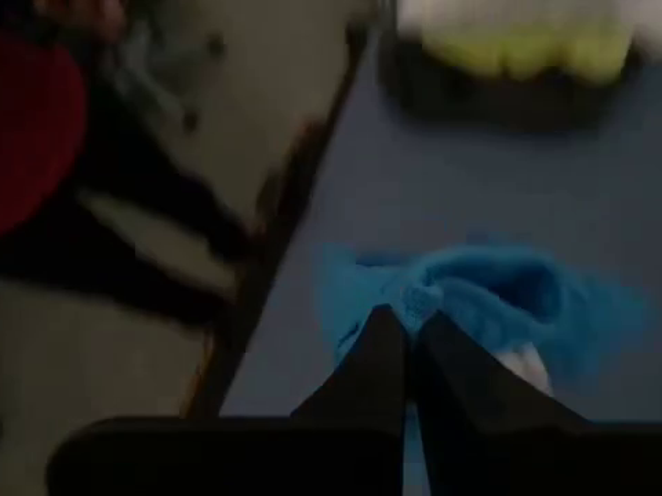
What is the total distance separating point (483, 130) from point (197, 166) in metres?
1.45

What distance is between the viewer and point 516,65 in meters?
0.41

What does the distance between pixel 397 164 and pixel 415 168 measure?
2.1cm

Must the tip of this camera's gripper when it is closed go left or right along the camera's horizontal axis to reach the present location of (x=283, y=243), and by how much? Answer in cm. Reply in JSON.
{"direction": "left", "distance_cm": 6.8}

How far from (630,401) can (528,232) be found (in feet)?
0.52

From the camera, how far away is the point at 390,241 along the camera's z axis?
1.465ft

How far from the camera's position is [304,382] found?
422 millimetres

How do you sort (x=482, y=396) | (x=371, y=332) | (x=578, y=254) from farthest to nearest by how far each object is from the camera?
1. (x=578, y=254)
2. (x=371, y=332)
3. (x=482, y=396)

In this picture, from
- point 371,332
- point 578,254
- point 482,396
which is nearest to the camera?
point 482,396

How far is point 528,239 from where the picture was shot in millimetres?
399

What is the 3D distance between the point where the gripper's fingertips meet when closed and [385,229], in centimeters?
34.9

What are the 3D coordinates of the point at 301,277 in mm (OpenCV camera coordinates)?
(-30, 31, 466)

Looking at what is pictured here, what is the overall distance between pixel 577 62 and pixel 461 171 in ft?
0.46

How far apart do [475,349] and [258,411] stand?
38.4cm

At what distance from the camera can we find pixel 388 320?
3.80 inches

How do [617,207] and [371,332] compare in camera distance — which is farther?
[617,207]

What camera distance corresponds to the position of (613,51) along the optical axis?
364 mm

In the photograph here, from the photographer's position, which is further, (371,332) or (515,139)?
(515,139)

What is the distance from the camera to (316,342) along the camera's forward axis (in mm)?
435

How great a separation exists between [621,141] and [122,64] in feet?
6.37

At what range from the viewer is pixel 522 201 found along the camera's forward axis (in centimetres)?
41.4

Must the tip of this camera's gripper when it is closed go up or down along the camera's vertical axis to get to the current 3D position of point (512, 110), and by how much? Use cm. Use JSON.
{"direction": "up", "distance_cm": 15.2}

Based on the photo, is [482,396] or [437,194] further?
[437,194]

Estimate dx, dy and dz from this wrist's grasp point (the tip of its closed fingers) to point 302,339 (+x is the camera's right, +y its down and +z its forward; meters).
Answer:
(-0.044, 0.070, 0.331)

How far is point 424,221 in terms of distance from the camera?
0.44 meters

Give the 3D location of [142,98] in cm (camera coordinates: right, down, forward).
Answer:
(-79.0, -63.0, 193.0)

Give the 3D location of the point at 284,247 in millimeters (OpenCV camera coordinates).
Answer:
(-49, -1, 486)
